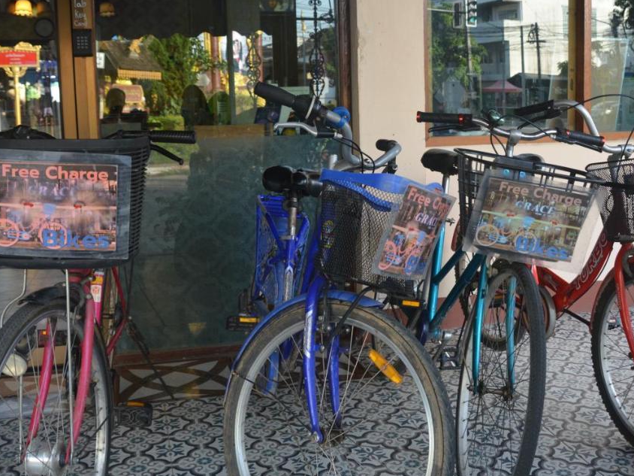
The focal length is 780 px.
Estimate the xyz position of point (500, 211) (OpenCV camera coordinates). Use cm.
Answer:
(54, -8, 227)

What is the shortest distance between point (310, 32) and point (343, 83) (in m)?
0.34

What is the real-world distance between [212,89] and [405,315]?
6.46 feet

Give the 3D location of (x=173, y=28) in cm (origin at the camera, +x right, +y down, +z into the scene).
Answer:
(-80, -116, 433)

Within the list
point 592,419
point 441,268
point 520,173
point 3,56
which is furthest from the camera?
point 3,56

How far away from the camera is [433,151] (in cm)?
302

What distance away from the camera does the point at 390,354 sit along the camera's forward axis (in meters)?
2.33

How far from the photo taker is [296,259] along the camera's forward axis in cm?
317

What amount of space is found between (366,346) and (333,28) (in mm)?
2426

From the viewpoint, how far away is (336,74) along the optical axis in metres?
4.35

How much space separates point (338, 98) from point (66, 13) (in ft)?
4.88

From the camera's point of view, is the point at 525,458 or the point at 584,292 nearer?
the point at 525,458

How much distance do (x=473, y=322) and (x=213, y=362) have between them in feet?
6.90

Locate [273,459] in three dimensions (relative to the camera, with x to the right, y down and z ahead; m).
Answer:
(-0.17, 0.89, 3.14)

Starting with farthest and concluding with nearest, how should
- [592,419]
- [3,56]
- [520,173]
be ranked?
1. [3,56]
2. [592,419]
3. [520,173]

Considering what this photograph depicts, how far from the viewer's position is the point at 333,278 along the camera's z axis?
2.23m

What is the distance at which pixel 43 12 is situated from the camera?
13.2ft

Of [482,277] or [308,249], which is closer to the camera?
[482,277]

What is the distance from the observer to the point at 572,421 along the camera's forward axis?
340 centimetres

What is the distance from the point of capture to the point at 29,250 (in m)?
2.13

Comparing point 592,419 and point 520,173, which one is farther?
point 592,419

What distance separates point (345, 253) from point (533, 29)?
3.25 meters

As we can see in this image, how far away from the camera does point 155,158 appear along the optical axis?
4.20 m
